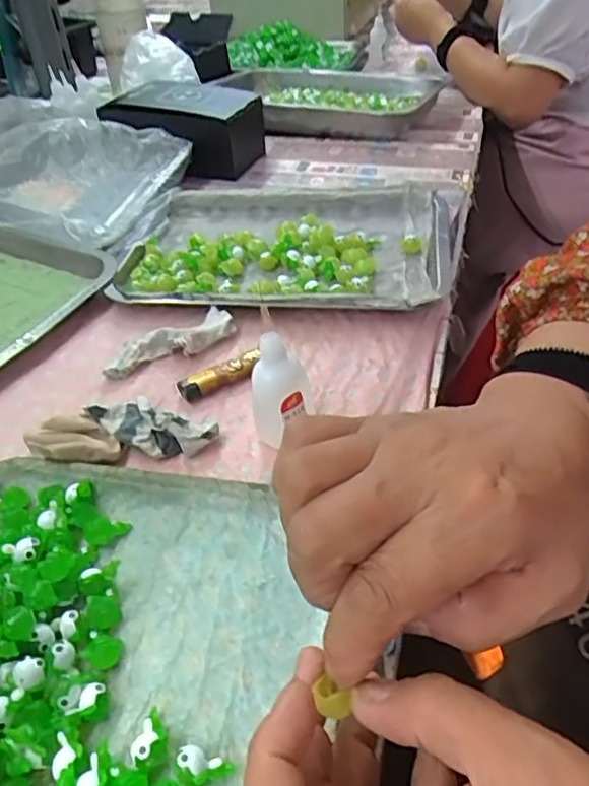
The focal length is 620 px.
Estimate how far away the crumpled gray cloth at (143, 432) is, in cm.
42.7
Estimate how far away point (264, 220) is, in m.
0.578
